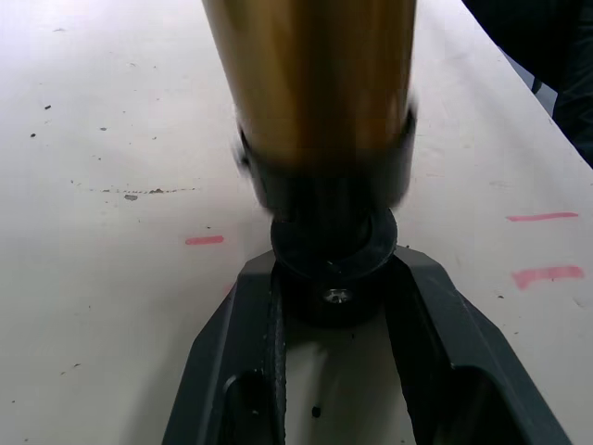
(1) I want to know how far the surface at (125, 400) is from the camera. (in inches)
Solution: 3.2 in
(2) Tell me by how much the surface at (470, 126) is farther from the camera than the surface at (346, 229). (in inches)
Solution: 2.9 in
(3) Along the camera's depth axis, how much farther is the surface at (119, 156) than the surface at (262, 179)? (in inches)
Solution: 2.7 in
